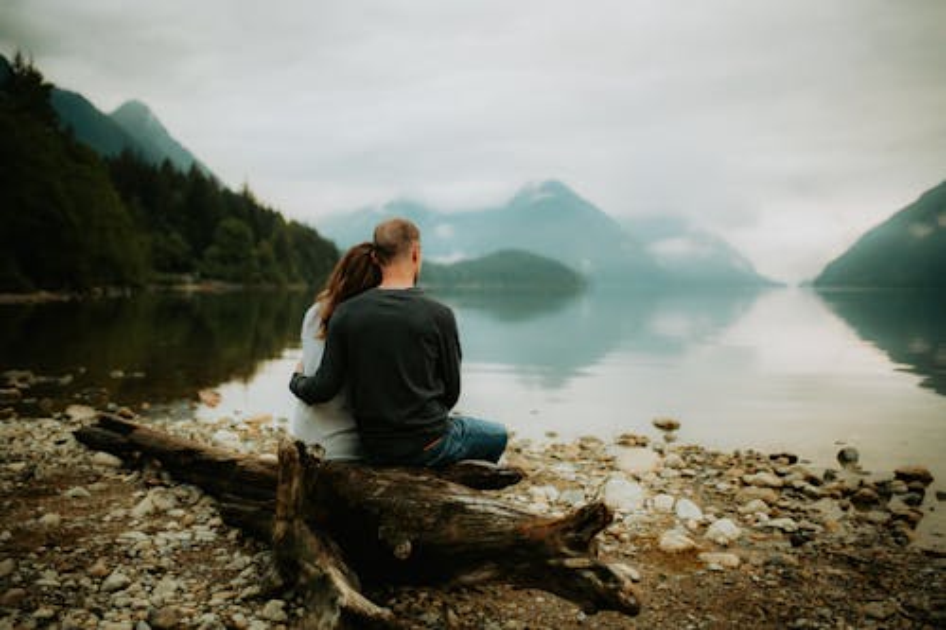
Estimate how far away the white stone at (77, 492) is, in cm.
711.1
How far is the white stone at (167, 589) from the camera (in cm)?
513.3
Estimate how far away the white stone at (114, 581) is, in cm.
509.2
